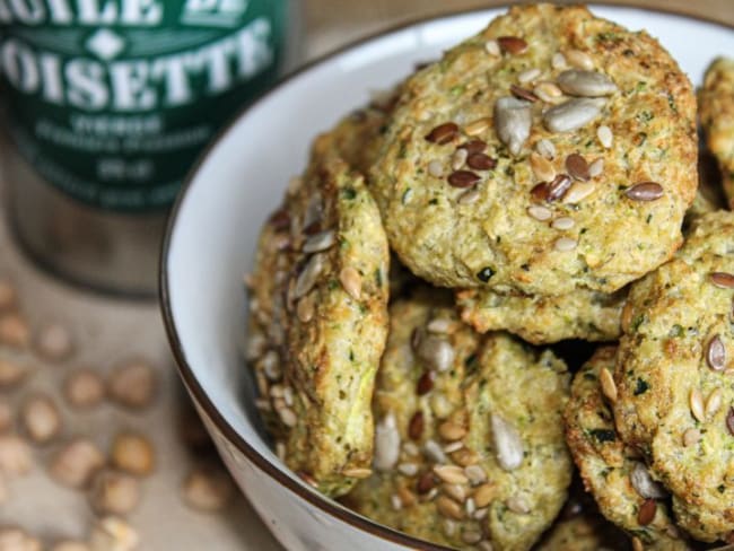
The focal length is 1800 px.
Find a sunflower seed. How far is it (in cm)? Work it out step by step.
Position in the image: (513, 122)
Edges: (509, 96), (516, 154)
Size in pixels = √((516 − 509)² + (154 − 96)²) = 58 px
Actual size ≈ 1.0 cm
Depth = focal length × actual size ÷ size in pixels = 1800 × 1.0 ÷ 58 = 31.0 cm
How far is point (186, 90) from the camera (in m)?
0.428
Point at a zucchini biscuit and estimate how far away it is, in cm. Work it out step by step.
Position in the image: (322, 324)
Edges: (319, 487), (325, 155)
Size in pixels = √((325 − 319)² + (487 − 155)²) = 332 px
Actual size ≈ 5.9 cm
Depth = focal length × actual size ÷ size in pixels = 1800 × 5.9 ÷ 332 = 32.0 cm
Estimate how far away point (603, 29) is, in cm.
32.6
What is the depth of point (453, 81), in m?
0.332
